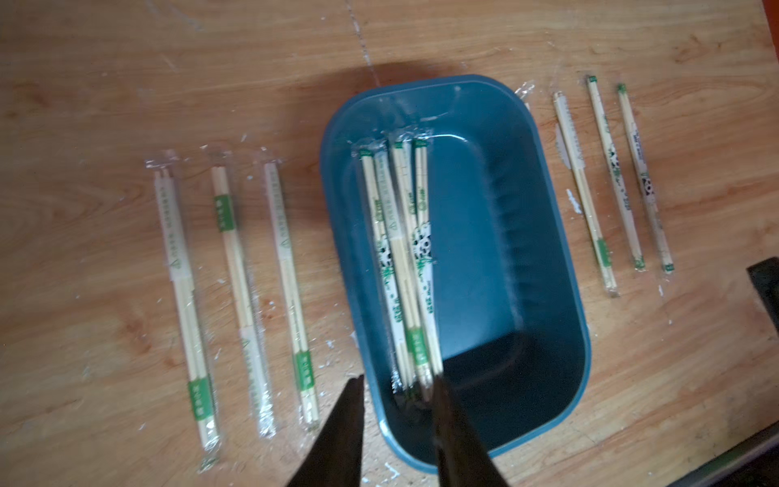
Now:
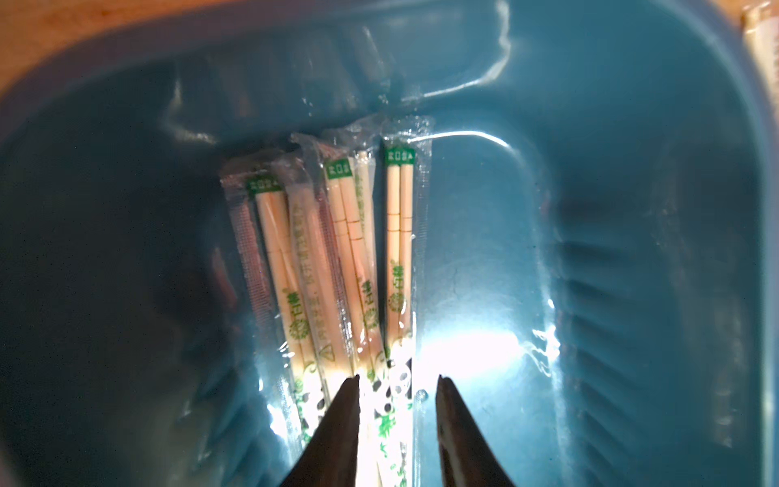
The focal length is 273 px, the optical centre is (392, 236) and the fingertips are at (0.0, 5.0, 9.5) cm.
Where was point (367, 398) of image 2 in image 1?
[411, 248]
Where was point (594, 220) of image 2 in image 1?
[501, 166]
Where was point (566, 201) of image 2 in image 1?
[490, 162]
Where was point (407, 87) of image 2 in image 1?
[421, 116]
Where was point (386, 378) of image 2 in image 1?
[419, 242]
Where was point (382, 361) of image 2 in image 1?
[417, 232]
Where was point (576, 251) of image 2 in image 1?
[498, 183]
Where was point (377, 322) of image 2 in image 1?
[414, 216]
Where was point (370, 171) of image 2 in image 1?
[409, 149]
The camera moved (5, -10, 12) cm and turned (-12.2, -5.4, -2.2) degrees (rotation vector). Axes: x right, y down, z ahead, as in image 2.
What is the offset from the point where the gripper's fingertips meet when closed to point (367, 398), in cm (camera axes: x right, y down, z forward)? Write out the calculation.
Match in image 1: (411, 248)
Lens distortion: small
With the camera's turn undone = (411, 248) rotated by (12.2, 5.4, 2.2) degrees = (438, 190)
Parallax in y = 190 - 398 = -208 px
Pixels from centre = 190 - 236 = -46 px
Depth = (focal length · move down - pixels from centre · move ahead) / parallax = (273 · (-10) - (-46) · 12) / (-208) = (-2730 - (-552)) / (-208) = -2178 / (-208) = 10.5 cm
Right of the camera ≈ -1.0 cm
Down from the camera ≈ 5.8 cm
Offset = (right, down, depth) - fingertips = (-1.0, 5.8, 10.5) - (0.0, 5.0, 9.5) = (-1.0, 0.8, 1.0) cm
Would closing now pinch that exact spot? maybe
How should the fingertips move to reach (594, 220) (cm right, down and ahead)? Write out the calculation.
Match in image 1: (501, 166)
Lens distortion: small, but non-square pixels can throw off triangulation
Depth by eye ≈ 9.9 cm
Right of the camera = (x - centre x) · depth / focal length = (594 - 392) · 9.9 / 273 = 7.3 cm
Down from the camera = (y - centre y) · depth / focal length = (220 - 236) · 9.9 / 273 = -0.6 cm
Offset = (right, down, depth) - fingertips = (7.3, -0.6, 9.9) - (0.0, 5.0, 9.5) = (7.3, -5.6, 0.4) cm
Would closing now pinch that exact spot? no
